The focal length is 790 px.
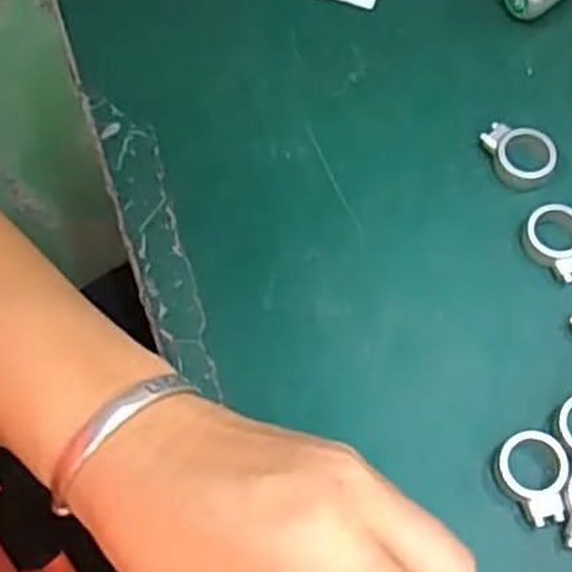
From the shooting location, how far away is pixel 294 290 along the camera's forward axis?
12.77 inches

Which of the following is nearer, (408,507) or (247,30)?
(408,507)

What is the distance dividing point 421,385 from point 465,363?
0.82 inches

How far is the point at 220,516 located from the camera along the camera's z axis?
0.206 metres

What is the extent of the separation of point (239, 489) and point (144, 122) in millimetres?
204

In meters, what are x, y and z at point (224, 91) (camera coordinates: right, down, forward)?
(-0.025, -0.086, 0.371)

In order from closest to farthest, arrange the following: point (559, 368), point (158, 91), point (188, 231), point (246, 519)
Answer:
1. point (246, 519)
2. point (559, 368)
3. point (188, 231)
4. point (158, 91)

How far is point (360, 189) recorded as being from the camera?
34.2 centimetres

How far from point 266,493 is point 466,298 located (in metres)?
0.148

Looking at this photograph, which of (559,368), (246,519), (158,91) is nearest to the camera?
(246,519)

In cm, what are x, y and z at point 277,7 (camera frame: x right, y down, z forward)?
(-0.2, -13.1, 39.4)

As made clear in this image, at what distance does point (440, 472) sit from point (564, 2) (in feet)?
0.783

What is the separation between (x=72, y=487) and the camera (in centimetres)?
23.1

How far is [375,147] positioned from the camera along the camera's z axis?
0.351 metres

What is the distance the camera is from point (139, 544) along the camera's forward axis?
212 millimetres

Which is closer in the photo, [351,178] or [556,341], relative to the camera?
[556,341]

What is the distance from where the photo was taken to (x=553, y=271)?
31.9 cm

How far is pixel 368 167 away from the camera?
0.346 m

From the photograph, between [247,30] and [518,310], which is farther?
[247,30]

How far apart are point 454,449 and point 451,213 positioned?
10.4cm

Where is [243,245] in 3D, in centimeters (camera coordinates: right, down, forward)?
(-1.6, -1.6, 33.5)

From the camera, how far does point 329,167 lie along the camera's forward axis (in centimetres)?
34.6

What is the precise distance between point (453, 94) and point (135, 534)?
0.808 feet
